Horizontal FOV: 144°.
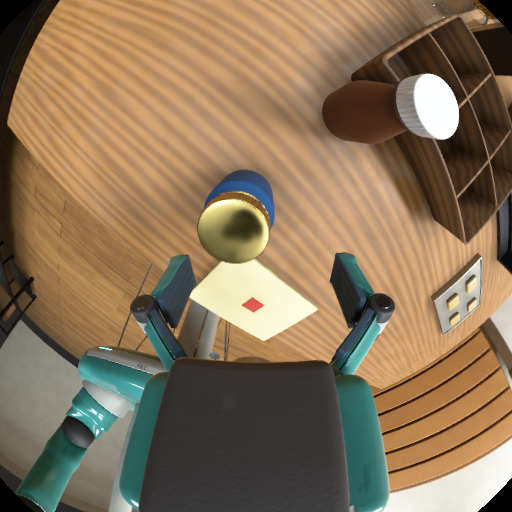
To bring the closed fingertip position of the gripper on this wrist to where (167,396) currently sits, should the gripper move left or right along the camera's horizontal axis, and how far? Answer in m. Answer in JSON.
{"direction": "left", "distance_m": 0.020}

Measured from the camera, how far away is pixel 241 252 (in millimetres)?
146

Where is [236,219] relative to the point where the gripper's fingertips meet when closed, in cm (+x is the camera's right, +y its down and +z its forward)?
(-1.7, -3.2, -0.4)

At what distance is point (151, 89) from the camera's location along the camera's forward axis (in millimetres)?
145

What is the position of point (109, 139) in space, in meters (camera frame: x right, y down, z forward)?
(-0.176, -0.140, 0.172)

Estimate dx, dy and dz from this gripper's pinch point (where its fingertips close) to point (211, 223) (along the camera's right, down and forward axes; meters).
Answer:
(-0.034, -0.030, -0.002)

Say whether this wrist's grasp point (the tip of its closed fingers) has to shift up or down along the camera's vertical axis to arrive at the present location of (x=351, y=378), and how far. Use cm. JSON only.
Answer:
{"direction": "down", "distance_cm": 2.8}

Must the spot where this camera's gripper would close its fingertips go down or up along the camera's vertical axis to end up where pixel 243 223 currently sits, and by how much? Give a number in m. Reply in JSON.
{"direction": "up", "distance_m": 0.029}

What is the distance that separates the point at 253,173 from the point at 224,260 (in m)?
0.09

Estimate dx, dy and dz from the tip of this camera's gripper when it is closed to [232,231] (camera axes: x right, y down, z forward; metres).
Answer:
(-0.020, -0.025, 0.001)

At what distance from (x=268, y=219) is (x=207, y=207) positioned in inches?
1.70

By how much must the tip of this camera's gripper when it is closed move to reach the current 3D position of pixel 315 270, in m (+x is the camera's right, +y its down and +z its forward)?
(0.075, 0.011, 0.127)

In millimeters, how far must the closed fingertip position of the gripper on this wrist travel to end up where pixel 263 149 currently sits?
124

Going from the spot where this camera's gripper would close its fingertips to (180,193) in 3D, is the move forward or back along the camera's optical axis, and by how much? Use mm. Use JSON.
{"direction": "forward", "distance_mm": 77}

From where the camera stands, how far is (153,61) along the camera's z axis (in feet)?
0.41

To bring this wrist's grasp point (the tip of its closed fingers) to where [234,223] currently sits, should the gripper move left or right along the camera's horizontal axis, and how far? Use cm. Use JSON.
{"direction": "left", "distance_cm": 1.8}

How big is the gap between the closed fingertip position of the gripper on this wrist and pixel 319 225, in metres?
0.12

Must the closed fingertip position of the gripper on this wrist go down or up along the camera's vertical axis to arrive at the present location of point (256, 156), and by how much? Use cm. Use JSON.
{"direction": "up", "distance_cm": 10.8}

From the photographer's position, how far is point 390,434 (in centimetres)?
117.9

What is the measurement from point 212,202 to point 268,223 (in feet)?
0.13
